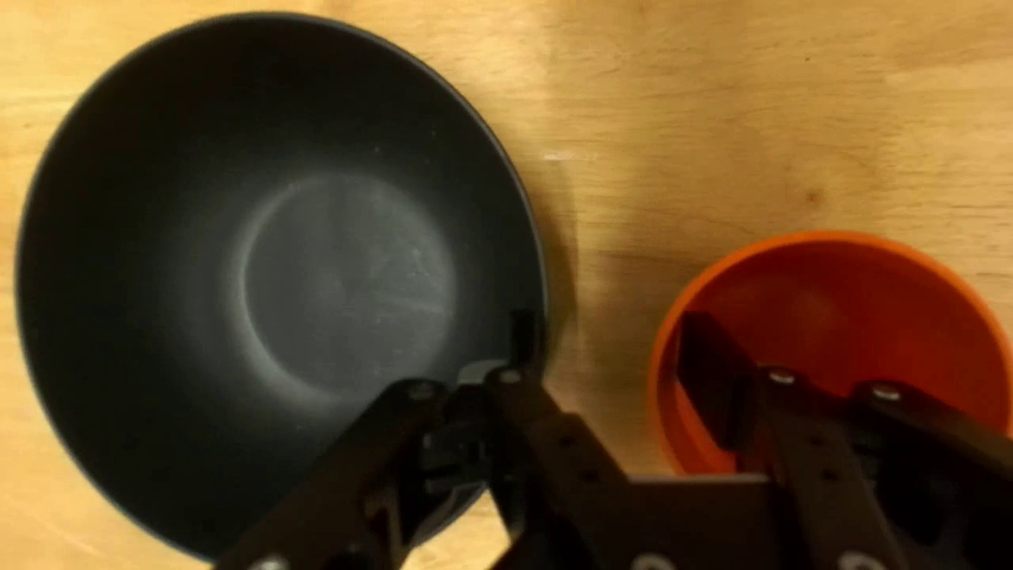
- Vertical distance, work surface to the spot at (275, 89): 0.043m
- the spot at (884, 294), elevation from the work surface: 0.027m
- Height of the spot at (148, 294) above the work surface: 0.039m
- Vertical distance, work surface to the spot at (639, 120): 0.000m
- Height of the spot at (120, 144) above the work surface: 0.058m
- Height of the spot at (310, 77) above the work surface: 0.046m
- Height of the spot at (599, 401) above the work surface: 0.000m
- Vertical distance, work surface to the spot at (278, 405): 0.016m
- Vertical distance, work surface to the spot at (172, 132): 0.048m
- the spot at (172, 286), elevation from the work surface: 0.032m
